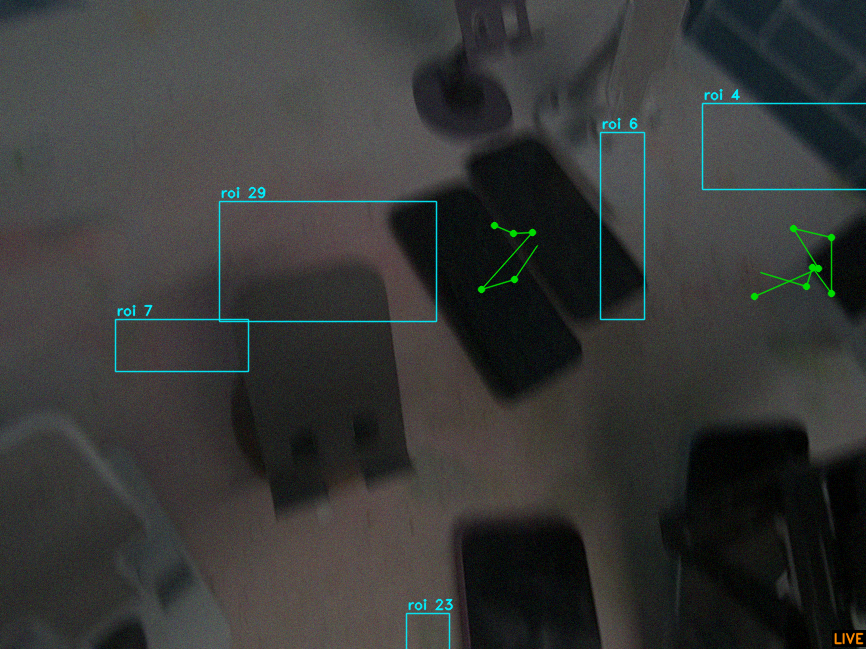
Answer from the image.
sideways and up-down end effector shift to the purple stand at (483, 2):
5 centimeters right, 11 centimeters up
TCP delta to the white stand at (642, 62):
17 centimeters right, 8 centimeters up, 35 centimeters forward
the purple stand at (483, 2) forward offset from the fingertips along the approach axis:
35 centimeters
